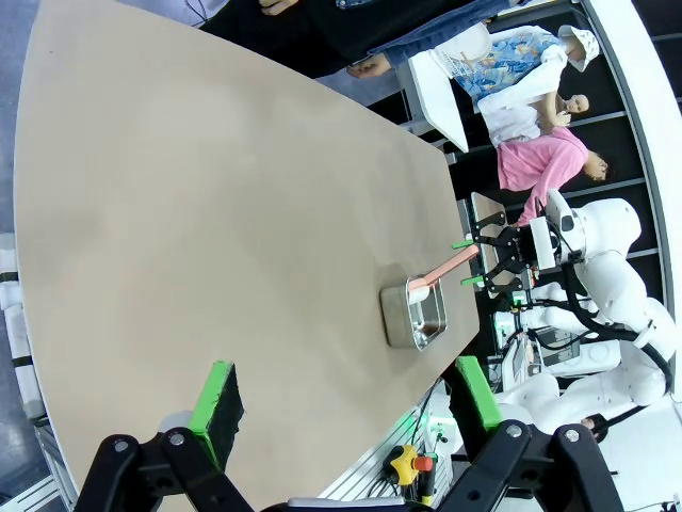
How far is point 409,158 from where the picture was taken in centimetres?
90.1

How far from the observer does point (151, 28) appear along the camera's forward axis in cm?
33.0

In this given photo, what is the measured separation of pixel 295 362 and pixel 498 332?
1819mm

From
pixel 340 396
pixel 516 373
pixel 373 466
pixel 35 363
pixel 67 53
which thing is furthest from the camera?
pixel 516 373

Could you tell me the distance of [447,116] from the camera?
1440 mm

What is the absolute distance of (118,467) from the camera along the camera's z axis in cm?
7.8

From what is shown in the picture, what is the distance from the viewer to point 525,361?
249.1cm

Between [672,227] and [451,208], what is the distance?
352.1 cm

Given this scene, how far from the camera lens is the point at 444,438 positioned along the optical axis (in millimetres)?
1044

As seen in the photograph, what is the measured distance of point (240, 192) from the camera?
1.374 ft

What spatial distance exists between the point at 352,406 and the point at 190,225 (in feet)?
1.102

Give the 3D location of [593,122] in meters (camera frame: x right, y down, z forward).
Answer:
(2.829, -1.562, 3.484)

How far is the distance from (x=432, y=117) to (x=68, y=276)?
48.92 inches

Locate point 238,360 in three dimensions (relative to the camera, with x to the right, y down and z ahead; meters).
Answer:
(-0.104, 0.100, 0.375)

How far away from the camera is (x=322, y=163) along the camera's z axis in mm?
569

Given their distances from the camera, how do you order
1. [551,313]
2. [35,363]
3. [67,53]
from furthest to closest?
[551,313], [67,53], [35,363]

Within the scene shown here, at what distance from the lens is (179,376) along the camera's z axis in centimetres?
31.4

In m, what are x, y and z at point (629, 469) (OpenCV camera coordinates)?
(2.494, 1.794, 2.303)

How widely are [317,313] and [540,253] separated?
342 millimetres

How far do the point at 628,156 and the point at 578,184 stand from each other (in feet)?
2.295

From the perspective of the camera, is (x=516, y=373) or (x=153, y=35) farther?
(x=516, y=373)

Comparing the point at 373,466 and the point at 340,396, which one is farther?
the point at 373,466
